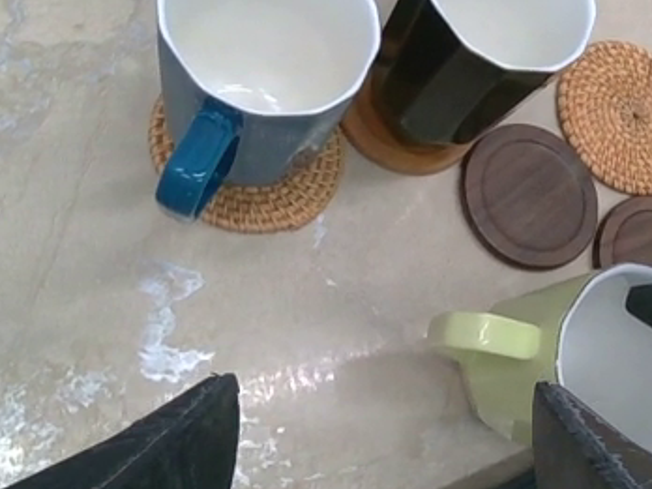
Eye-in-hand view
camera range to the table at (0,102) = 37.1cm
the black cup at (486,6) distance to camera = 33.5cm
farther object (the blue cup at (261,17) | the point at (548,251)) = the point at (548,251)
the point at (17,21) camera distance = 38.5cm
